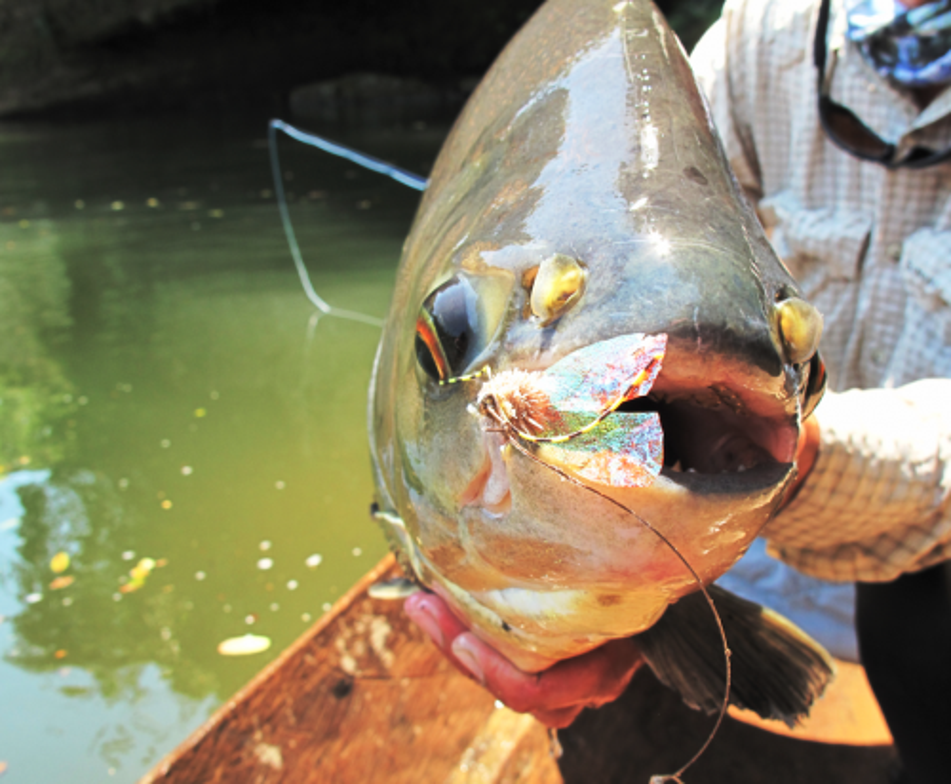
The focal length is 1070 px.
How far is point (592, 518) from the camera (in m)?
0.25
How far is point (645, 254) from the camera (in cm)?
24.3
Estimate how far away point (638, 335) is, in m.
0.23
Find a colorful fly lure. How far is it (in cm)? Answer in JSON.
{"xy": [588, 410], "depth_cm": 23.4}
